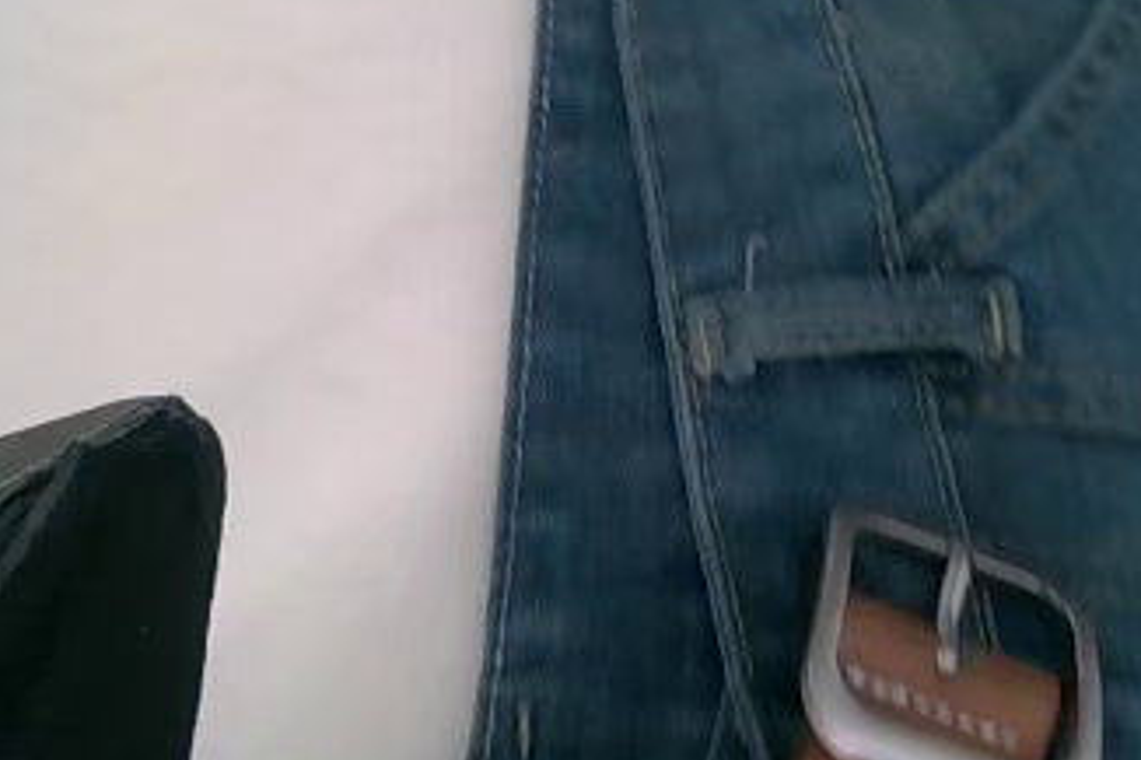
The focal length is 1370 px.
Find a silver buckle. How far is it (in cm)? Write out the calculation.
Position in the image: (880, 747)
Edge pixels: (812, 622), (1099, 725)
Size in the image = √((1099 − 812)² + (725 − 622)²) = 305 px
Physical size ≈ 3.0 cm
Distance = focal length × physical size / size in the image = 1370 × 3.0 / 305 = 13.5 cm
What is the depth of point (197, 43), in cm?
23.1
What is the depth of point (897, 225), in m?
0.188
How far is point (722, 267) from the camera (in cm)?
18.4
